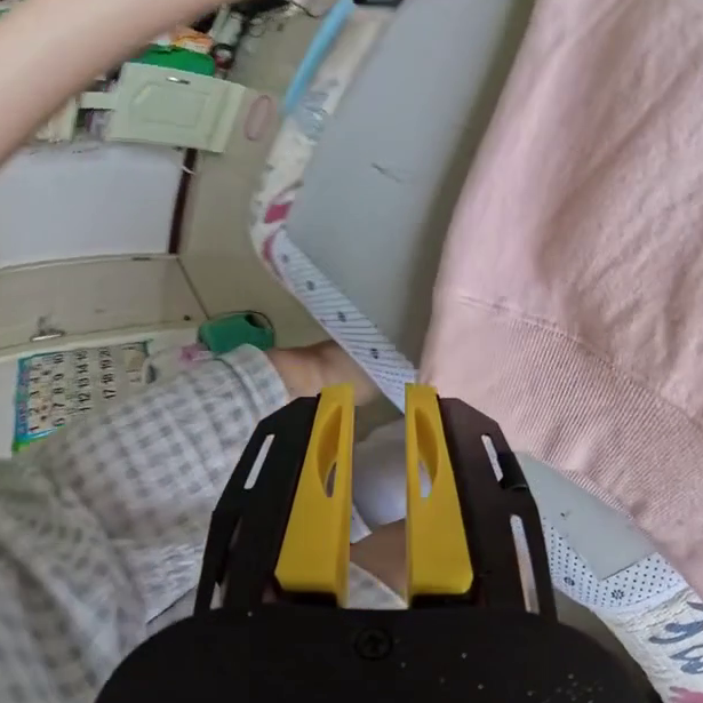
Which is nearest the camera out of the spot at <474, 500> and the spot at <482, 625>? The spot at <482, 625>.
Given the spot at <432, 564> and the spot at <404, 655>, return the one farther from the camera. The spot at <432, 564>.
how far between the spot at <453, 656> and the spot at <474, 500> 3.9 centimetres.
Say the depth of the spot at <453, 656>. 3.5 centimetres.
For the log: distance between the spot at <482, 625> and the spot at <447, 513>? 3.0 centimetres.
